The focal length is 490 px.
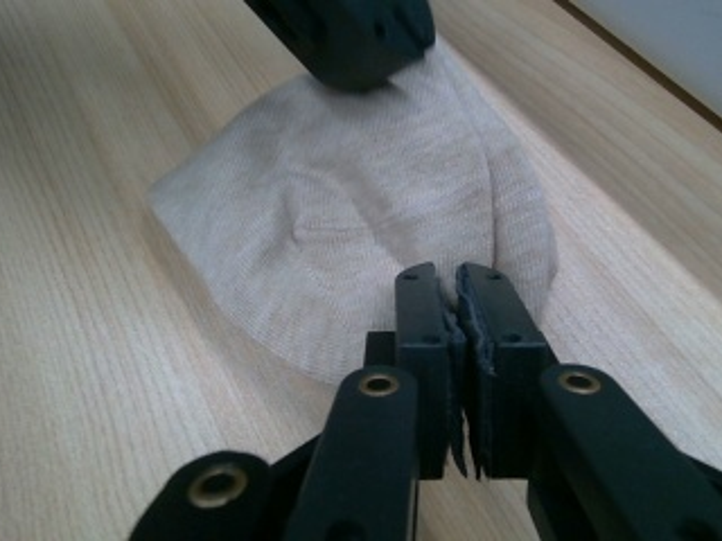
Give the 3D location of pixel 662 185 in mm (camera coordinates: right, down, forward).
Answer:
(88, -25, 135)

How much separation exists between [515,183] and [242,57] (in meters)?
0.119

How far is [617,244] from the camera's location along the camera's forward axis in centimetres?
12.8

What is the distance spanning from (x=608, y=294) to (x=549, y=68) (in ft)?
0.271

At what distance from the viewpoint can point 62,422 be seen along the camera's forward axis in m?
0.124

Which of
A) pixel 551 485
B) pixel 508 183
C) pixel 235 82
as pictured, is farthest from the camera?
pixel 235 82

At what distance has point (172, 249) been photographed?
0.143 meters

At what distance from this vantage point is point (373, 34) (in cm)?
9.1

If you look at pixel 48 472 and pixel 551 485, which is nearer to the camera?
pixel 551 485

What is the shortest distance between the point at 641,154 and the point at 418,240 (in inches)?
3.45

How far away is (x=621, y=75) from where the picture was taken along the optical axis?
6.09 inches

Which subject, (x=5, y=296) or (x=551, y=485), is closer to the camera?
(x=551, y=485)

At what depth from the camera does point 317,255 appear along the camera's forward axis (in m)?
0.106

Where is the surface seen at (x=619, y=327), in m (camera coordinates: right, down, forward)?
(0.065, 0.015, 0.118)

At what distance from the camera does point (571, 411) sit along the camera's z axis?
56 millimetres

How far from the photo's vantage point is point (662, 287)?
0.397 feet

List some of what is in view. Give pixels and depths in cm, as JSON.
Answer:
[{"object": "cloth", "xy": [346, 213], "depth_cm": 10.7}]

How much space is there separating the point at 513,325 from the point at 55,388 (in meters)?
0.115
